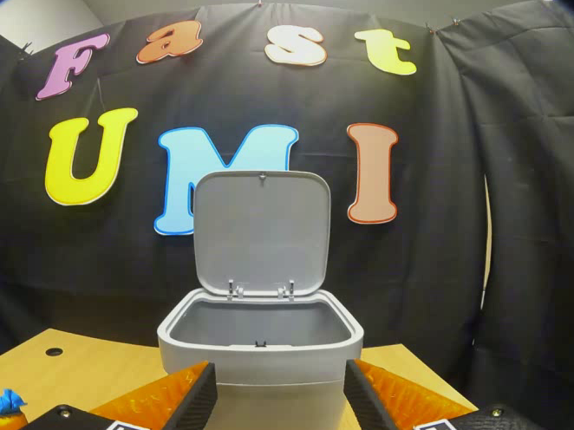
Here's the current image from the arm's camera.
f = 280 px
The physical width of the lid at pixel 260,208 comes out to 0.19 metres.
